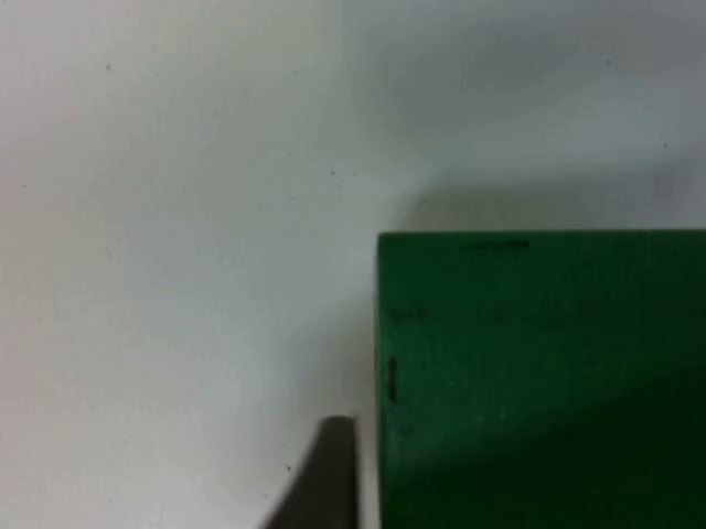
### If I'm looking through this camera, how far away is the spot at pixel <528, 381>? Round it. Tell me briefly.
10 cm, roughly.

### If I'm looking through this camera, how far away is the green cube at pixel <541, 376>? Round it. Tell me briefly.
10 cm, roughly.

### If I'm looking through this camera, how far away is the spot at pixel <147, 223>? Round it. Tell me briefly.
14 cm, roughly.

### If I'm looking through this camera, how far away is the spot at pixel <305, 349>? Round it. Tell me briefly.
14 cm, roughly.

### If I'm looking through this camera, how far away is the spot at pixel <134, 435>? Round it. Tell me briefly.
14 cm, roughly.

